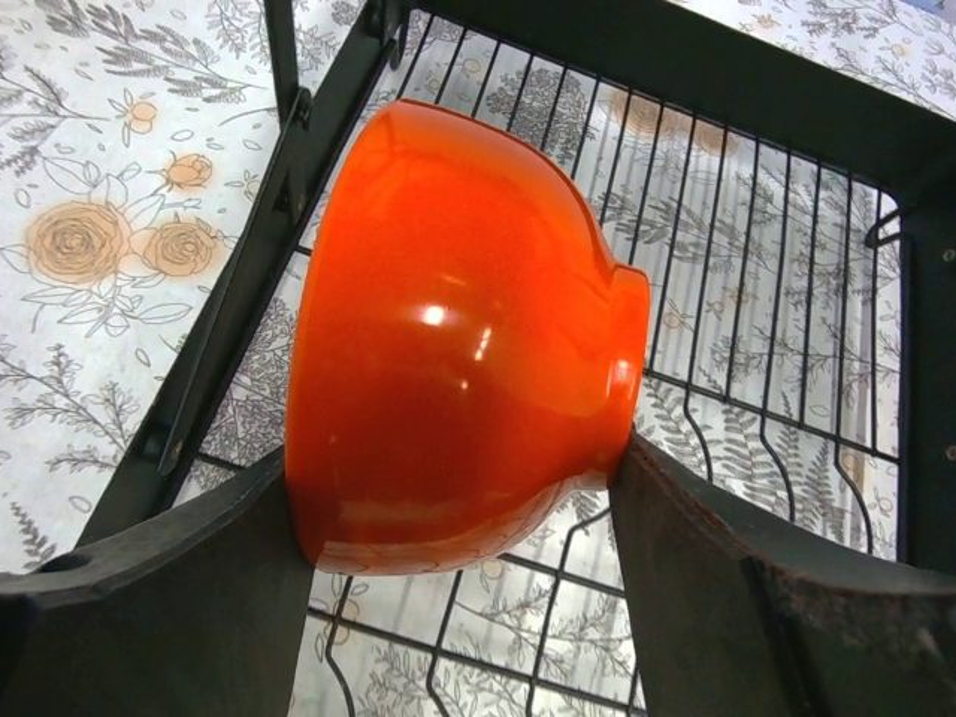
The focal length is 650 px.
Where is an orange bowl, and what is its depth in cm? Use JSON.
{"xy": [474, 321], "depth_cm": 10.6}
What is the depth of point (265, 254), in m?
0.222
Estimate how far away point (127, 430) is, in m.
0.245
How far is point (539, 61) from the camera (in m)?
0.350
